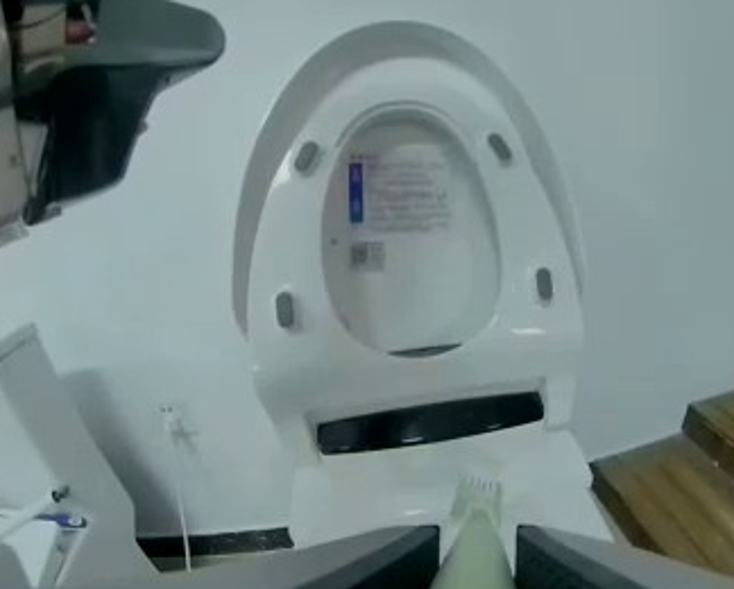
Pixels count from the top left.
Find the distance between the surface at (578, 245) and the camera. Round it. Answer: Approximately 36 cm
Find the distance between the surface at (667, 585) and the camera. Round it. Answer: Approximately 4 cm
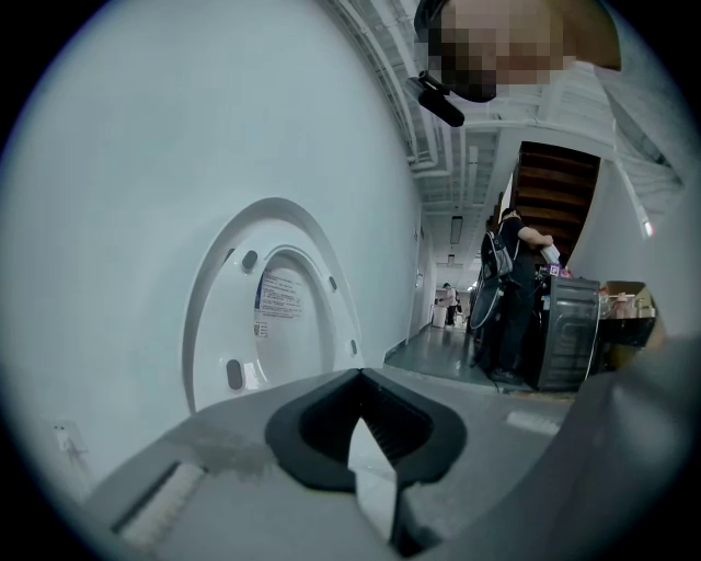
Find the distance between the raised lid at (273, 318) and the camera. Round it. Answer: Approximately 33 cm
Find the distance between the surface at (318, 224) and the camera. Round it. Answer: Approximately 45 cm
